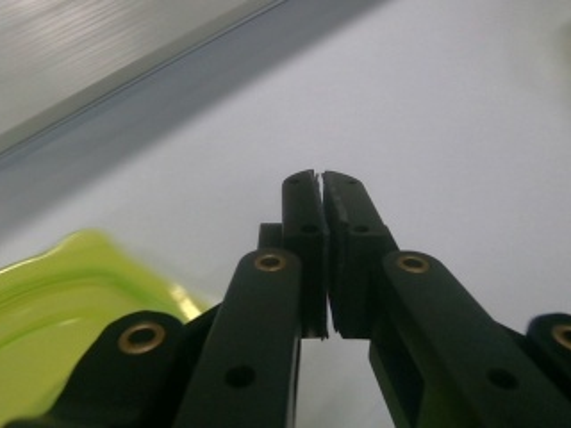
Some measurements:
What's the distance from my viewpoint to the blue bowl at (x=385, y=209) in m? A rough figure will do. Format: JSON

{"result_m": null}

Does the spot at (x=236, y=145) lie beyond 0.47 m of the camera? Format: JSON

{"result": false}

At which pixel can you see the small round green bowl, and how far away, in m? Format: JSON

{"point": [22, 339], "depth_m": 0.15}

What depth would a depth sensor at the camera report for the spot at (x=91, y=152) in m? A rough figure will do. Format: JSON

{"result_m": 0.20}

